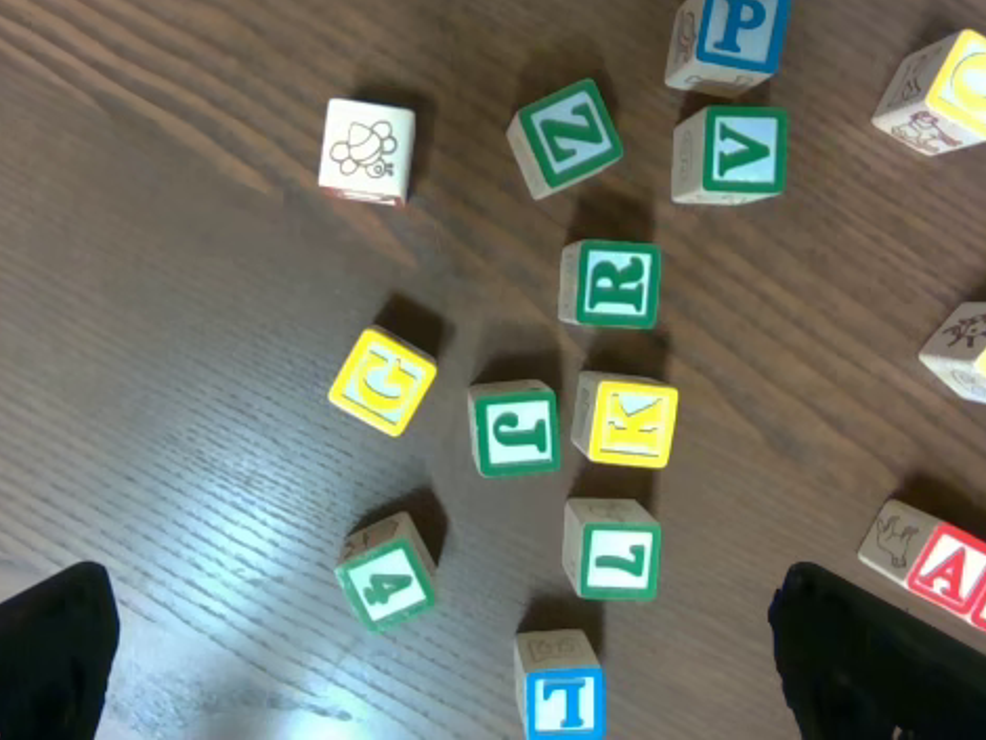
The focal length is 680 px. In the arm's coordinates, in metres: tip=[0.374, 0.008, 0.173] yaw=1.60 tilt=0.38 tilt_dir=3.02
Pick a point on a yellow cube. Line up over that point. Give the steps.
Yellow cube: pixel (384, 376)
Spot straight below the gripper: (412, 423)
Gap right in the image ≈ -0.010 m
Gap up in the image ≈ 0.017 m
Image right, in the arm's axes = (cos(yaw), sin(yaw)) = (cos(1.60), sin(1.60)) = (-0.029, 1.000)
Image up, in the arm's axes = (-sin(yaw), cos(yaw)) = (-1.000, -0.029)
Move = gap right · image right + gap up · image up = -0.010 · (-0.029, 1.000) + 0.017 · (-1.000, -0.029) = (-0.017, -0.010) m
Target = tip + move = (0.374, 0.008) + (-0.017, -0.010) = (0.357, -0.002) m
Distance to move = √((-0.017)² + (-0.010)²) = 0.01972 m
Lined up already (within 0.02 m)? 0.01972 < 0.02, so yes
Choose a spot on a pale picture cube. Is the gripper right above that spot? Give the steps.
Pale picture cube: pixel (372, 131)
Spot straight below the gripper: (412, 423)
Gap right in the image ≈ -0.015 m
Gap up in the image ≈ 0.102 m
Image right, in the arm's axes = (cos(yaw), sin(yaw)) = (cos(1.60), sin(1.60)) = (-0.029, 1.000)
Image up, in the arm's axes = (-sin(yaw), cos(yaw)) = (-1.000, -0.029)
Move = gap right · image right + gap up · image up = -0.015 · (-0.029, 1.000) + 0.102 · (-1.000, -0.029) = (-0.102, -0.018) m
Target = tip + move = (0.374, 0.008) + (-0.102, -0.018) = (0.272, -0.010) m
Distance to move = √((-0.102)² + (-0.018)²) = 0.104 m
Lined up (within 0.02 m)? 0.104 ≥ 0.02, so no
